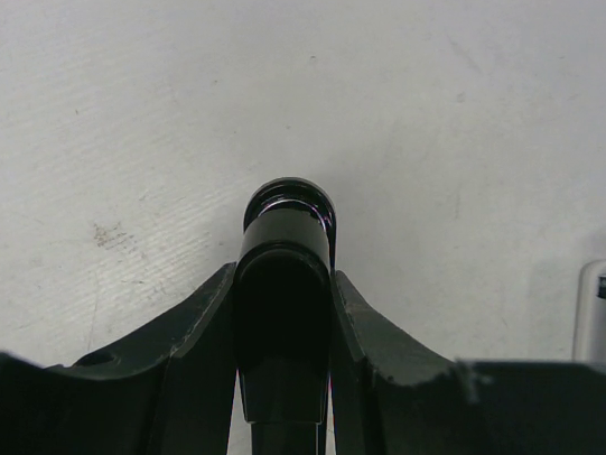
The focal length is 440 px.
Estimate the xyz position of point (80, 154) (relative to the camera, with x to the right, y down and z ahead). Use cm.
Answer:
(-11.3, -3.7, 22.0)

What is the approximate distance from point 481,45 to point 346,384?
0.23 meters

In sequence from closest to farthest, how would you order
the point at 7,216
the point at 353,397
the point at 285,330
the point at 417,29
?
the point at 353,397 < the point at 285,330 < the point at 7,216 < the point at 417,29

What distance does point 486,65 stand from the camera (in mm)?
248

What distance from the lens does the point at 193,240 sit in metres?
0.23

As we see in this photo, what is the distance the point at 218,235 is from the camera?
22.8 centimetres

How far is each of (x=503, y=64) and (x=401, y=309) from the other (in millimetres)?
150

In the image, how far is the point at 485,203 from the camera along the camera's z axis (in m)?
0.25

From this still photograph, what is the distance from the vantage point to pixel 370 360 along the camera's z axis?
0.243 ft

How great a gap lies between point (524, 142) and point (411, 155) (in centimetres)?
6.8

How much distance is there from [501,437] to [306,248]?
93 millimetres

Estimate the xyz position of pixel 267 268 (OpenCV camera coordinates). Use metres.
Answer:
(-0.010, 0.011, 0.120)

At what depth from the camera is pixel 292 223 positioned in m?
0.13

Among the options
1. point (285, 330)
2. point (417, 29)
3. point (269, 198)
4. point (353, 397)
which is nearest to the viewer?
point (353, 397)

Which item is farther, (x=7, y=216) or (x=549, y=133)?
(x=549, y=133)

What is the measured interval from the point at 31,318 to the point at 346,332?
19.1cm

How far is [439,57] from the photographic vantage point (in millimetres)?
244

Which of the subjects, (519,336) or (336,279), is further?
(519,336)

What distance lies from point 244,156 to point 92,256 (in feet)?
0.30

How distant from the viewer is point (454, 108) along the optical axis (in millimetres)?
245

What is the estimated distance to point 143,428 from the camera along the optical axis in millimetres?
60

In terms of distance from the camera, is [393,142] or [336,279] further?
[393,142]

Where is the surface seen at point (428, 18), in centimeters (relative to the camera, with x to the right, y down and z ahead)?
(7.0, -11.6, 24.4)
